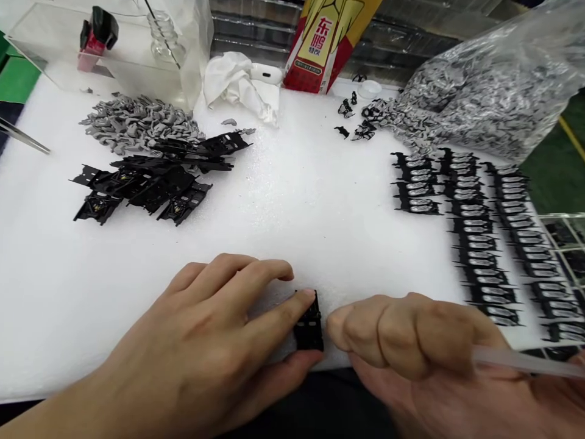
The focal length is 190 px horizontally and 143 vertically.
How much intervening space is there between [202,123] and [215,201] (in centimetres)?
11.7

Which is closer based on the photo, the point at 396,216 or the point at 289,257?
the point at 289,257

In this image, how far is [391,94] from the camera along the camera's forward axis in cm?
32.3

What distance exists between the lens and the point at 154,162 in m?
0.142

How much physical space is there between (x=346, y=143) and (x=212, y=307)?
0.256 metres

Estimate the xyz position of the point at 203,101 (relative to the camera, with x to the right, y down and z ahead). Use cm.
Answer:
(-9.8, -17.2, 20.2)

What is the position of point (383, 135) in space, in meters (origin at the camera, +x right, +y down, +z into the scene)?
(0.111, -0.139, 0.263)

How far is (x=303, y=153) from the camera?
0.223m

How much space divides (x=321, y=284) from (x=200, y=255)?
4.50 inches

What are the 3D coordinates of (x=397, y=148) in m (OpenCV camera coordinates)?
(0.128, -0.117, 0.264)

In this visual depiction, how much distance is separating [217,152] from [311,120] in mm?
136

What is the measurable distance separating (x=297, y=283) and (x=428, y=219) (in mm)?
175

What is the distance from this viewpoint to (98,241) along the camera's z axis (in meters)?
0.139

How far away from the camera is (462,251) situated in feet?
0.761

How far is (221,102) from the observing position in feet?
0.678

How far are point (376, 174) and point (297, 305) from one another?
0.204 metres

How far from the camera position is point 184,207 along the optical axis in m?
0.153

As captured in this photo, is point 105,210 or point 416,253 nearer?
point 105,210

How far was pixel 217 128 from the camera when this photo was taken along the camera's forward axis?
7.89 inches

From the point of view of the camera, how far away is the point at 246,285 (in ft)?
0.378

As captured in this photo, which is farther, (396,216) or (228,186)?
(396,216)
